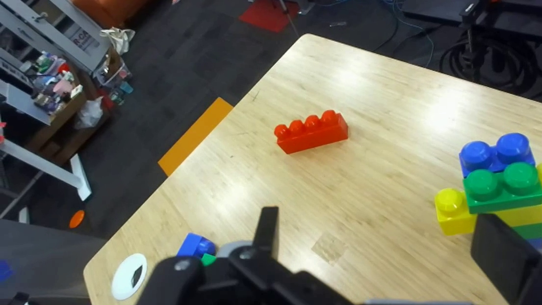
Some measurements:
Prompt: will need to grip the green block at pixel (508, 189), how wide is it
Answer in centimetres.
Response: The green block at pixel (508, 189) has a width of 3.4 cm.

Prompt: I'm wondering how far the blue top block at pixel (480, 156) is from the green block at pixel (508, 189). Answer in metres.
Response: The green block at pixel (508, 189) and the blue top block at pixel (480, 156) sit about 0.040 m from each other.

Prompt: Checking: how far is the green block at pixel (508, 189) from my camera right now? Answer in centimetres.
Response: Seen from the camera, the green block at pixel (508, 189) lies at a depth of 32.4 cm.

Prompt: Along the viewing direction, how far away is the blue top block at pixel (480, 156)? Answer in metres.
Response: In this image, the depth of the blue top block at pixel (480, 156) is roughly 0.343 m.

